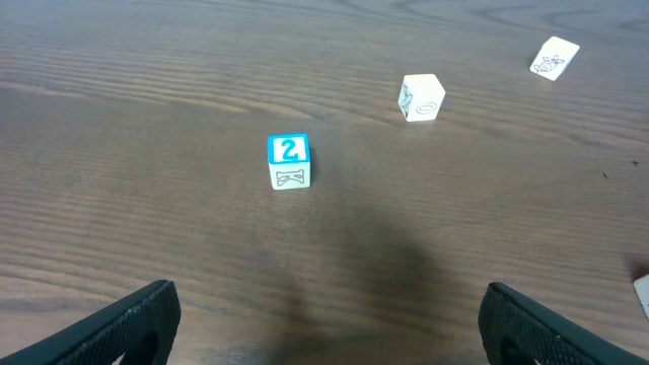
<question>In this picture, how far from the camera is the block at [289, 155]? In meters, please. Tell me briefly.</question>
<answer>Looking through the camera, the block at [289, 155] is about 0.236 m away.</answer>
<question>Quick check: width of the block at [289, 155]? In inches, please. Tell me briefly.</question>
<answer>The span of the block at [289, 155] from edge to edge is 1.1 in.</answer>
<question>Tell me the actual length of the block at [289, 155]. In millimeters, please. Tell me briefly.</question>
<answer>The real-world length of the block at [289, 155] comes to approximately 40 mm.</answer>
